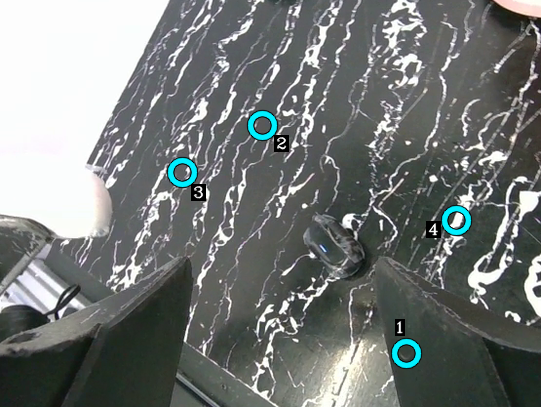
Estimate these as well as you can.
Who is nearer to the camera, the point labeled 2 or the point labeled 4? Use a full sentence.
Between the point labeled 2 and the point labeled 4, the lens is nearest to the point labeled 4.
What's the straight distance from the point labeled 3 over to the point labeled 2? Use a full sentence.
distance from the point labeled 3 to the point labeled 2 is roughly 139 mm
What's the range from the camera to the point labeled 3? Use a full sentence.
Seen from the camera, the point labeled 3 lies at a depth of 555 mm.
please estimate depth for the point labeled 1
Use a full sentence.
Relative to the camera, the point labeled 1 sits at a depth of 107 mm.
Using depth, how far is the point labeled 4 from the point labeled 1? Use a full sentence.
From the point labeled 4 to the point labeled 1 it is 258 mm.
